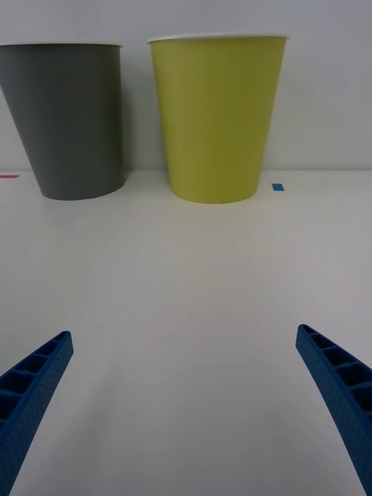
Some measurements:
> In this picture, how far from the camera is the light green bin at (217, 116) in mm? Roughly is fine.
417 millimeters.
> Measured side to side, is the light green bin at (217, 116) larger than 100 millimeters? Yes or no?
Yes.
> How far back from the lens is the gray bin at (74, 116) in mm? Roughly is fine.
451 millimeters.
